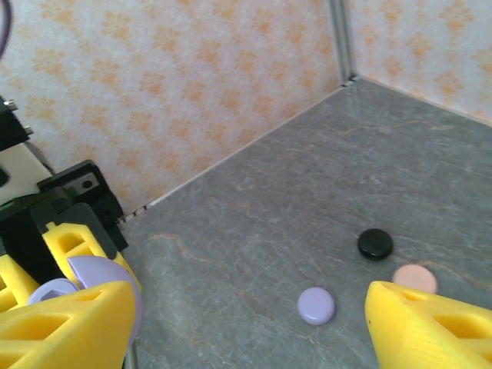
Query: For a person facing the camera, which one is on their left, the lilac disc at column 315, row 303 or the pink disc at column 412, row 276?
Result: the pink disc
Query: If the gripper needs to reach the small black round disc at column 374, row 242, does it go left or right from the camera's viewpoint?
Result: right
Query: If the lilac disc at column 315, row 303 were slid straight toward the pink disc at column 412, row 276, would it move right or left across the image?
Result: right
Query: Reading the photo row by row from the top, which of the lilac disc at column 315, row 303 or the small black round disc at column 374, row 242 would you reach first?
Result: the small black round disc
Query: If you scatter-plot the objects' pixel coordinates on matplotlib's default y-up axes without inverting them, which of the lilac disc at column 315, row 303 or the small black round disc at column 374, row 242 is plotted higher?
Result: the lilac disc
